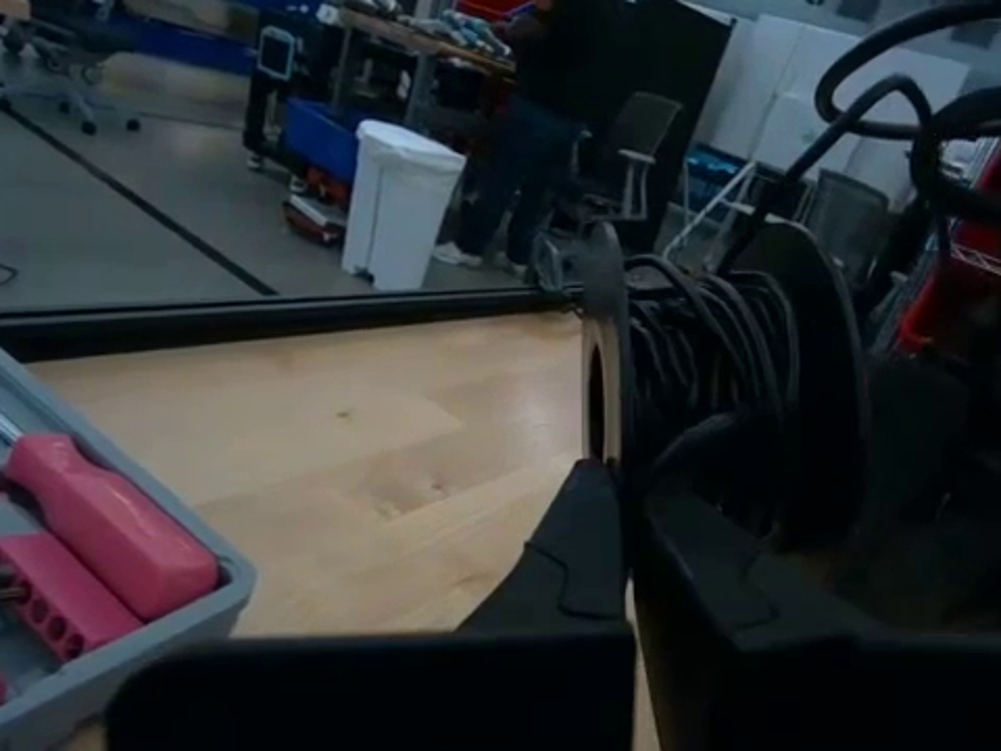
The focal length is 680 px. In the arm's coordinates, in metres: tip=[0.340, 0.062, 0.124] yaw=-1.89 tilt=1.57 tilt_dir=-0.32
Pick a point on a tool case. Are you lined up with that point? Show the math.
Tool case: at (17, 666)
Going straight down, the gripper lands: below the picture
Offset right in the picture ≈ -0.117 m
Offset up in the picture ≈ 0.041 m
Picture right, in the arm's axes = (cos(yaw), sin(yaw)) = (cos(-1.89), sin(-1.89)) = (-0.314, -0.949)
Picture up, in the arm's axes = (-sin(yaw), cos(yaw)) = (0.949, -0.314)
Move = offset right * picture right + offset up * picture up = -0.117 * (-0.314, -0.949) + 0.041 * (0.949, -0.314) = (0.076, 0.098) m
New position = tip + move = (0.340, 0.062) + (0.076, 0.098) = (0.416, 0.160) m
Distance to move = sqrt(0.076^2 + 0.098^2) = 0.124 m
Lined up (within 0.02 m)? 0.124 >= 0.02, so no
